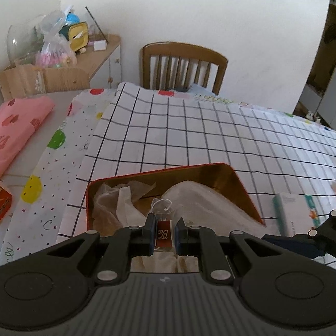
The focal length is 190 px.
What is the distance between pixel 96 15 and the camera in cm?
74.7

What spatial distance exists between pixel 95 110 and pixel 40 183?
0.21 meters

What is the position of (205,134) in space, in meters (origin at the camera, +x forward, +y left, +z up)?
(0.384, -0.077, 0.068)

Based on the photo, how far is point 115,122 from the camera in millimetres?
370

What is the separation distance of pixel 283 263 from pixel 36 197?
310mm

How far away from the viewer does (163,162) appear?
1.055 ft

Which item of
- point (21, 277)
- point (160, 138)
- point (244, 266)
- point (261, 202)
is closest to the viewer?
point (21, 277)

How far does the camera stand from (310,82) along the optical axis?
2.12 m

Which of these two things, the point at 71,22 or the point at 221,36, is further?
the point at 221,36

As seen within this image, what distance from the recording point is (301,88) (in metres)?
1.09

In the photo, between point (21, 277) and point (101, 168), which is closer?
point (21, 277)

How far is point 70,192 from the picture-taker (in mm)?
261

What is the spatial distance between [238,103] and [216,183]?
1.085 ft

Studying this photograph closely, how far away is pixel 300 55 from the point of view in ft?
2.97

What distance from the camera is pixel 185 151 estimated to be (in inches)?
13.63

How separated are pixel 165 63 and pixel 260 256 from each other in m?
1.10

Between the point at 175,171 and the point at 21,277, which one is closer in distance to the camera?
the point at 21,277

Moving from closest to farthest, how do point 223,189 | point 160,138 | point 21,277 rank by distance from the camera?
point 21,277 → point 223,189 → point 160,138

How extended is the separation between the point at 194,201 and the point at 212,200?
0.060 ft

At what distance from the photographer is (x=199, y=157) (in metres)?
0.34

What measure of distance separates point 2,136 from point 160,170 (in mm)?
372

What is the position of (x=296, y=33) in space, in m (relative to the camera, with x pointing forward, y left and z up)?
(0.792, -0.821, 0.856)

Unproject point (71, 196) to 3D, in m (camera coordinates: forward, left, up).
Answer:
(0.256, 0.141, -0.041)
